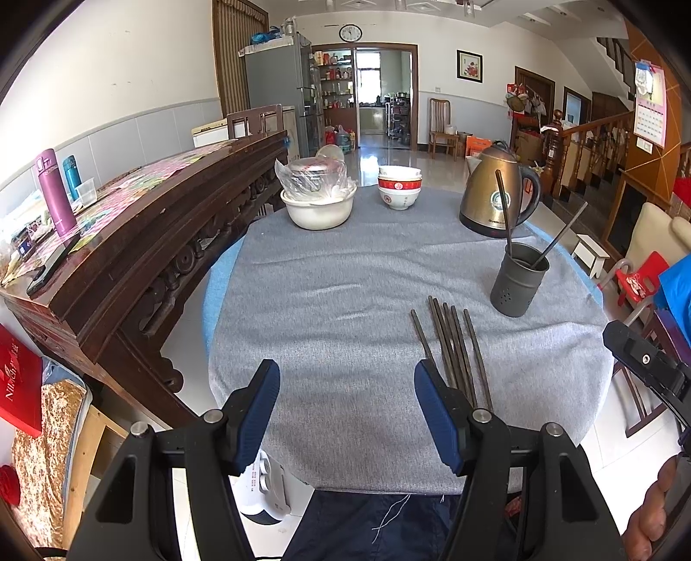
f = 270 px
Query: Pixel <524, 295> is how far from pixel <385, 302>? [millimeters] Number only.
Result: 229
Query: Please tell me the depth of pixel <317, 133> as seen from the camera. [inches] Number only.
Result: 120.9
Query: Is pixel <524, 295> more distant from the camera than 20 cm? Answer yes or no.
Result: yes
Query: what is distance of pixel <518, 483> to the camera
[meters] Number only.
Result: 0.193
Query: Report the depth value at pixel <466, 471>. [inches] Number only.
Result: 2.4
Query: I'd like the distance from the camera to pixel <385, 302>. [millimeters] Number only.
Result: 422
